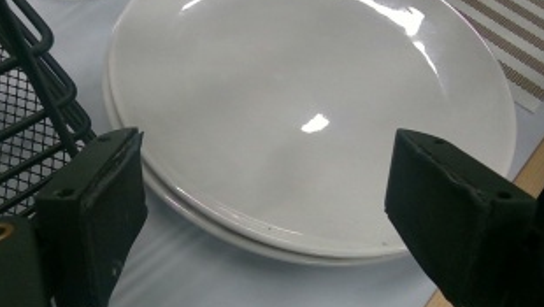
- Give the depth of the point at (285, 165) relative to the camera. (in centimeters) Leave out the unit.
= 18.4
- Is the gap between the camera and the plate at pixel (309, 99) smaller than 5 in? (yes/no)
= no
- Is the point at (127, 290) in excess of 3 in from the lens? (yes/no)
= yes
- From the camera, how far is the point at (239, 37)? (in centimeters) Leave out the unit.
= 21.8
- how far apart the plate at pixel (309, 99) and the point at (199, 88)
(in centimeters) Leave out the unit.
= 5.9
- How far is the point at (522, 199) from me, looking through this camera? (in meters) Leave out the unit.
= 0.073
